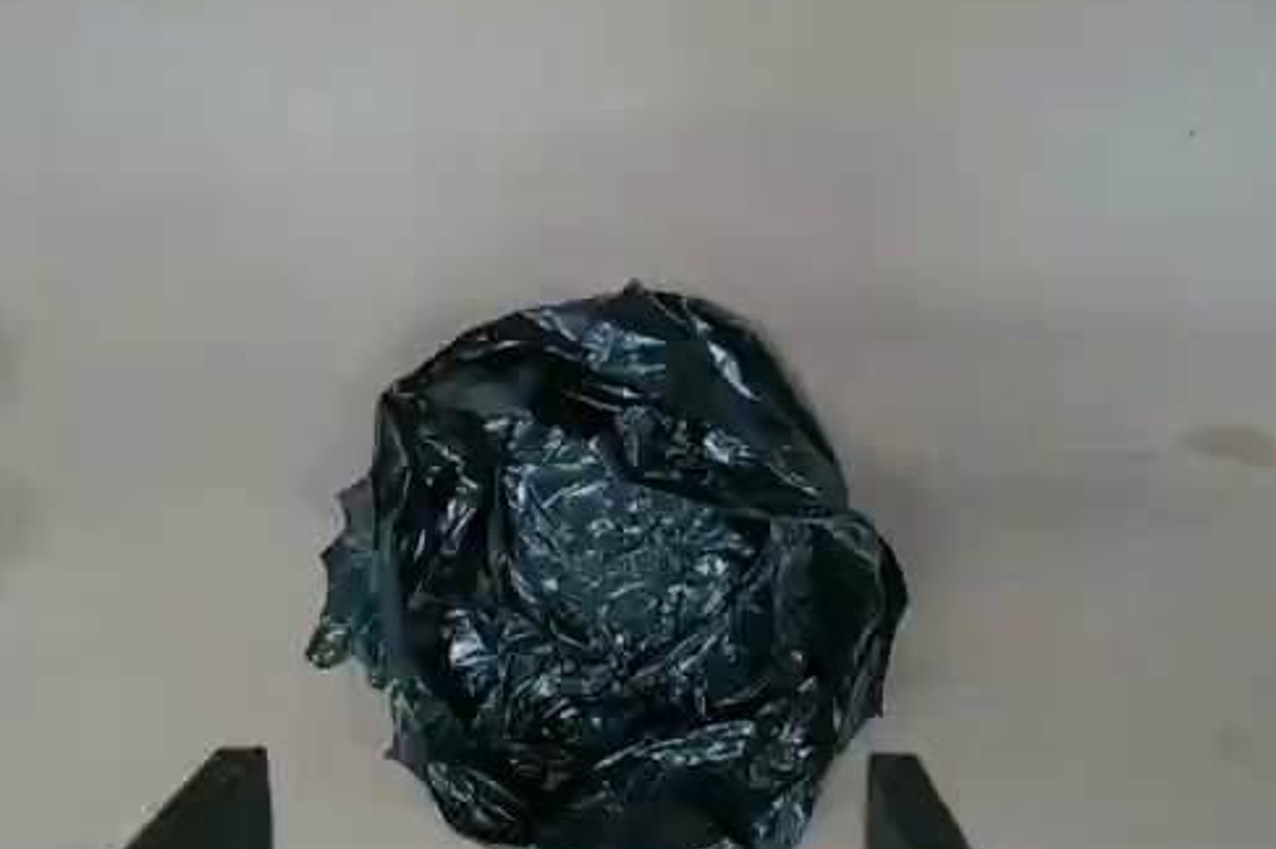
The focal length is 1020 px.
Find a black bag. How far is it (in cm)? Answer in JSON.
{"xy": [614, 596], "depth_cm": 64.3}
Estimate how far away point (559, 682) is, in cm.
65.6
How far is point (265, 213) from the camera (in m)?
0.596
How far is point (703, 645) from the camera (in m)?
0.648
